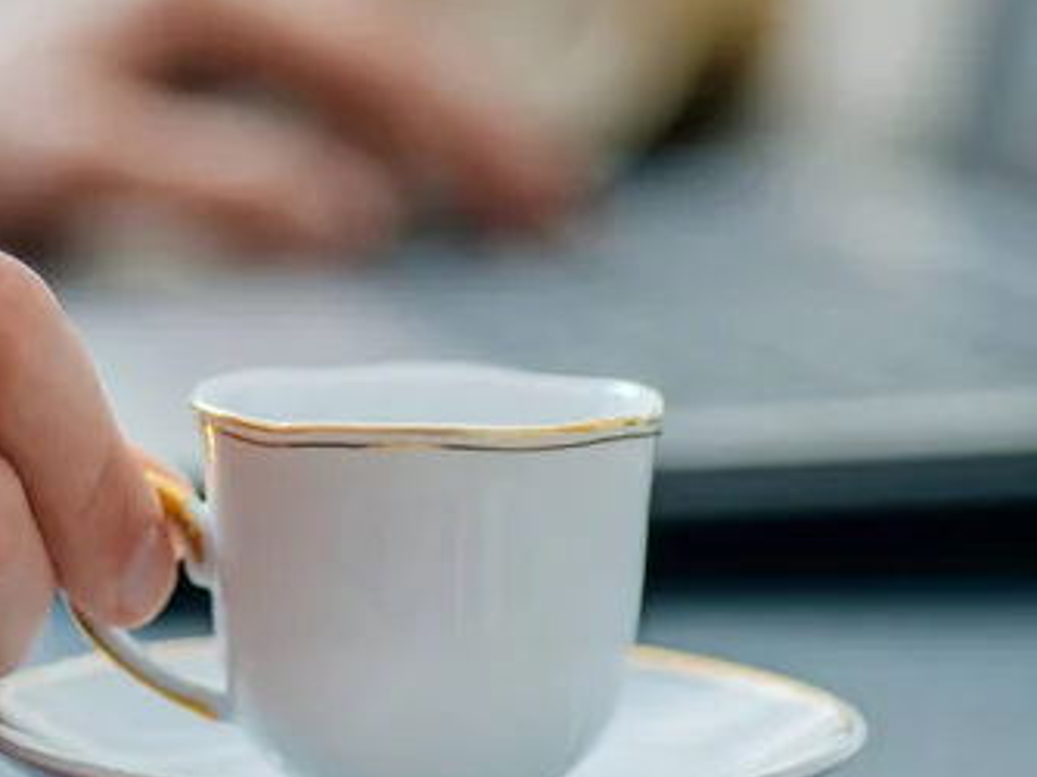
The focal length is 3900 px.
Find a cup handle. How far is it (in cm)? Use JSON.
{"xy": [197, 573], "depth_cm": 52.6}
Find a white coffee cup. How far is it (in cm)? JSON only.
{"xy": [414, 570], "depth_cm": 50.3}
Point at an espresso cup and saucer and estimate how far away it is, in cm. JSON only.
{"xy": [420, 657], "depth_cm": 50.7}
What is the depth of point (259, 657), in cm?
51.7
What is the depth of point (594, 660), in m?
0.518
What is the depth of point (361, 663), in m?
0.507
